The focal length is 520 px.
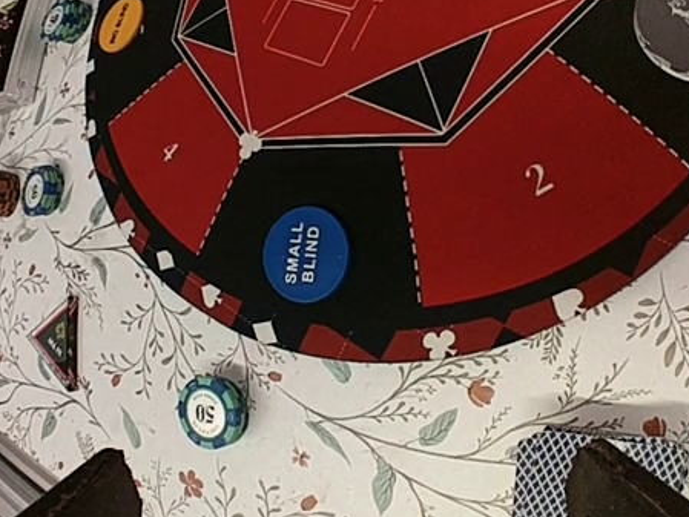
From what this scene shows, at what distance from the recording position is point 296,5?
28.3cm

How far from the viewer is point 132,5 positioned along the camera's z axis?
344mm

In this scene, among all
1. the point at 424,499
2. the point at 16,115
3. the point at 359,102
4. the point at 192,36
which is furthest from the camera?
the point at 16,115

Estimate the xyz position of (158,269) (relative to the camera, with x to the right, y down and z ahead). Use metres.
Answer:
(-0.113, 0.008, 0.307)

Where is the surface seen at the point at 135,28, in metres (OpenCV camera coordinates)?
(-0.155, -0.167, 0.339)

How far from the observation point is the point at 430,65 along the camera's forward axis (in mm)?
246

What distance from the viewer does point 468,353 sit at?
226mm

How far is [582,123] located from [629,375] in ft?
0.371

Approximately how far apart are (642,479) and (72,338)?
360mm

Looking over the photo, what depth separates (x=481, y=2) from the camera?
0.237 metres

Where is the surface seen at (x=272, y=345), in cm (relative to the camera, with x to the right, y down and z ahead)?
(-3.7, 4.6, 26.9)

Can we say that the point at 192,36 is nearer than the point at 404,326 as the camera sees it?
No

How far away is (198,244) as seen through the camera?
295mm

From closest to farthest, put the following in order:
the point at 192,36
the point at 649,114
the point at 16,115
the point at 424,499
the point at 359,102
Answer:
1. the point at 649,114
2. the point at 424,499
3. the point at 359,102
4. the point at 192,36
5. the point at 16,115

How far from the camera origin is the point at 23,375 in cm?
36.6

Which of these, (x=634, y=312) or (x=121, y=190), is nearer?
(x=634, y=312)

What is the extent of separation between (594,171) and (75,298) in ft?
1.102

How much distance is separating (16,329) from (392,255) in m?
0.328

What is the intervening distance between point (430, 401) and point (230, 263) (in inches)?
5.10

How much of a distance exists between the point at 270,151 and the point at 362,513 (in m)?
0.197

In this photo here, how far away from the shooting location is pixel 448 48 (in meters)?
0.242

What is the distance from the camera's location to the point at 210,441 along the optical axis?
10.32 inches

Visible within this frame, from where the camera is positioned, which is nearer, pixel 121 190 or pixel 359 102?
pixel 359 102
